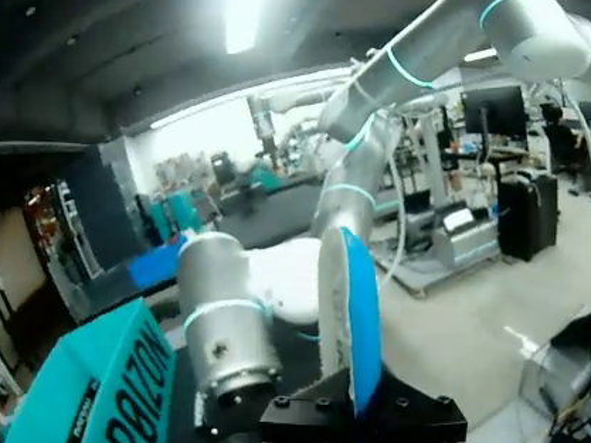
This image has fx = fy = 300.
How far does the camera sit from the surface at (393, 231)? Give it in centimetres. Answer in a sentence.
From where the picture was taken, the surface at (393, 231) is about 282.7 cm away.

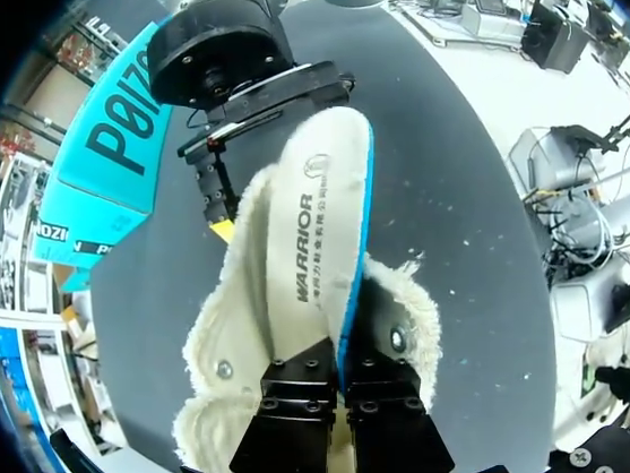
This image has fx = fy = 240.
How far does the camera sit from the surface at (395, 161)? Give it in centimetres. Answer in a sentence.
From where the picture was taken, the surface at (395, 161) is about 17.9 cm away.

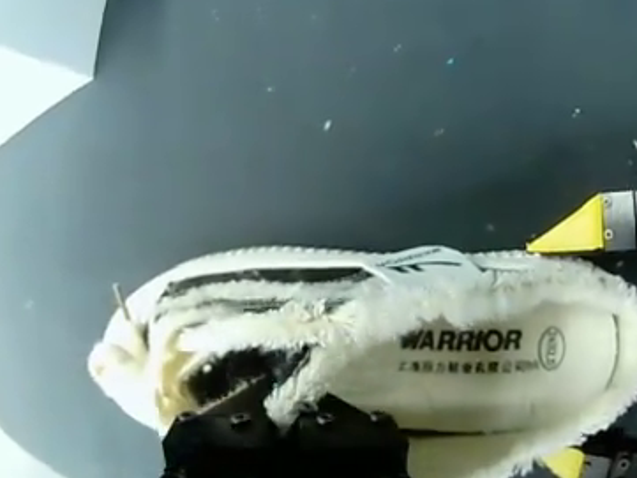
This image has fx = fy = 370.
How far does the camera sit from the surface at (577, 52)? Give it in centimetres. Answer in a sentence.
From where the picture was taken, the surface at (577, 52) is about 13.7 cm away.

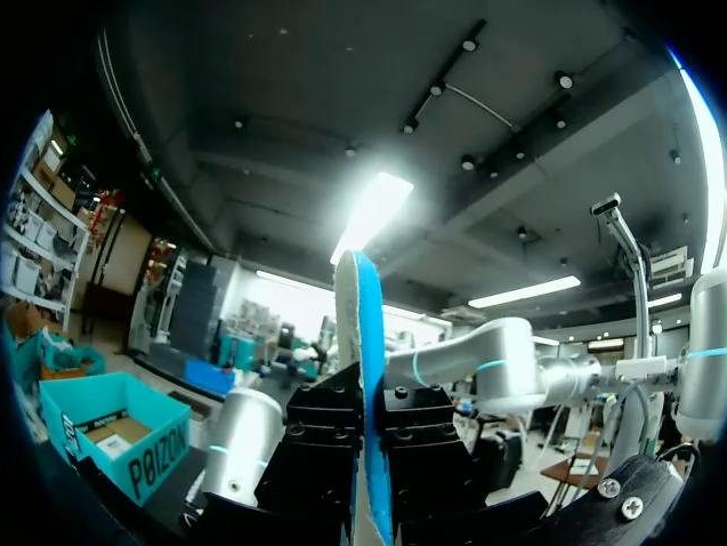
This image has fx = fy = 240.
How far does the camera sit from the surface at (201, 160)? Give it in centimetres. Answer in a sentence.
From where the picture was taken, the surface at (201, 160) is about 291.3 cm away.

